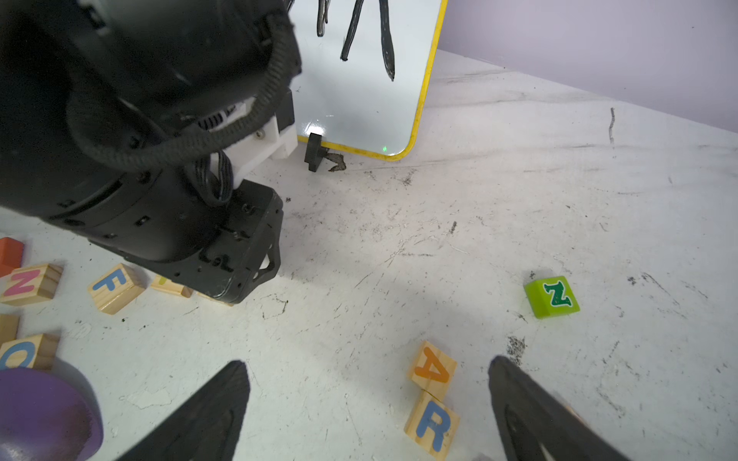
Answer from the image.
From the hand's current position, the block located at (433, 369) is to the right.
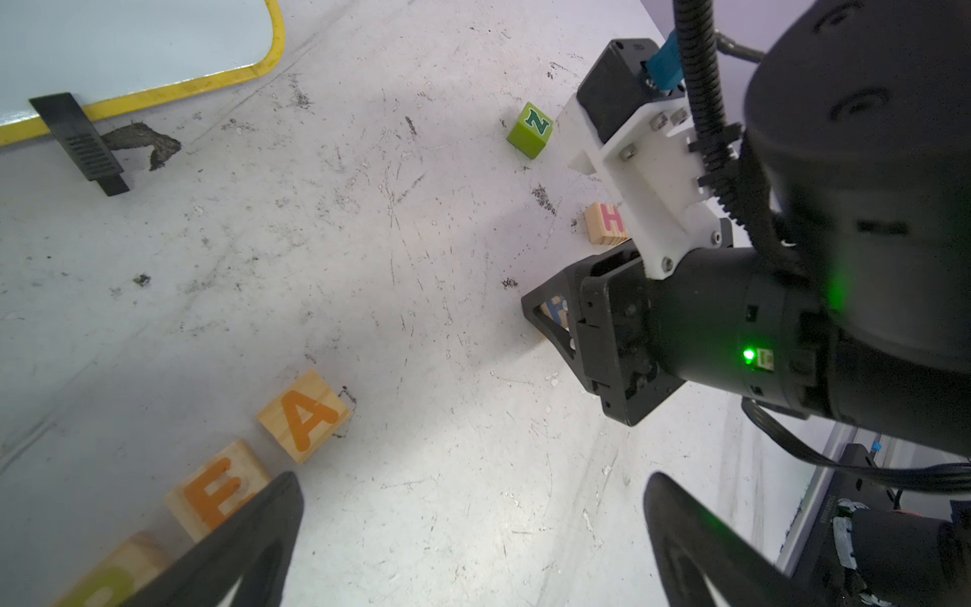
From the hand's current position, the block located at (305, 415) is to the left.
